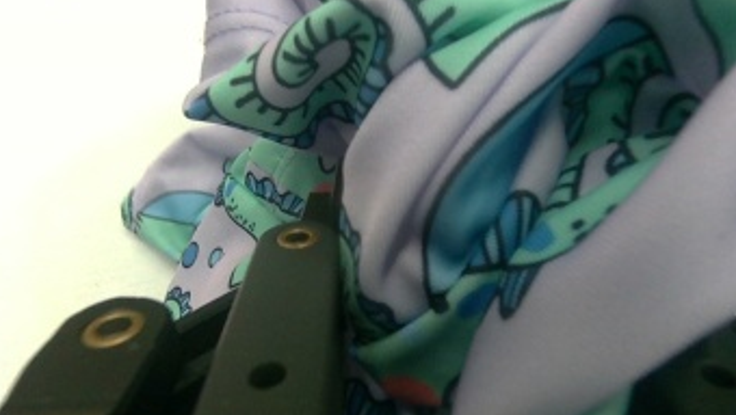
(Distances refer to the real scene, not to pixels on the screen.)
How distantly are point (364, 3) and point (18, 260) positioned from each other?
21.4cm

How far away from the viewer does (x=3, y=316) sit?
205 millimetres

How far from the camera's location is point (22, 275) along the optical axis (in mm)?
213

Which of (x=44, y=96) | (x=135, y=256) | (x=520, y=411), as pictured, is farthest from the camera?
(x=44, y=96)

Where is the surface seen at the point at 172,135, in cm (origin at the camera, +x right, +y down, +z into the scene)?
(-10.0, -3.7, 24.8)

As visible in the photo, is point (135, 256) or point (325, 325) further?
point (135, 256)

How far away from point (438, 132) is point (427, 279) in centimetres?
2.3

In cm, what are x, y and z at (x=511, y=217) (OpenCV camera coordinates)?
(2.2, 0.1, 7.0)

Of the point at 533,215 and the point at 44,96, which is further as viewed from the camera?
the point at 44,96

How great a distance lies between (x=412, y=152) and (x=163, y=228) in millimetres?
172

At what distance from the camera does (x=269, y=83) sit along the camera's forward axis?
9.3 centimetres

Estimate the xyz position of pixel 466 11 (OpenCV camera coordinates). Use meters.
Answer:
(0.016, -0.031, 0.074)

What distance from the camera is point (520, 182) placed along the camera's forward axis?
0.070 metres

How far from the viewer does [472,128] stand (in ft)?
0.225

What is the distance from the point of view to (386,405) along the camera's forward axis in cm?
8.3

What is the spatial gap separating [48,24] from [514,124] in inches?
11.76

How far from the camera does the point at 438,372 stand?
3.02 inches

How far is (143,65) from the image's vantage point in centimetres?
26.6

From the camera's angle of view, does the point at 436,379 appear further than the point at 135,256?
No

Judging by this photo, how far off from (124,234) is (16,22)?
0.147 m

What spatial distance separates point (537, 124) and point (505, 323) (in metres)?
0.030

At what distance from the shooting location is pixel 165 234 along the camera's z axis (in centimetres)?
21.2

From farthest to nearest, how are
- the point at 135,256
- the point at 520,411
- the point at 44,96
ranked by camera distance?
the point at 44,96 → the point at 135,256 → the point at 520,411
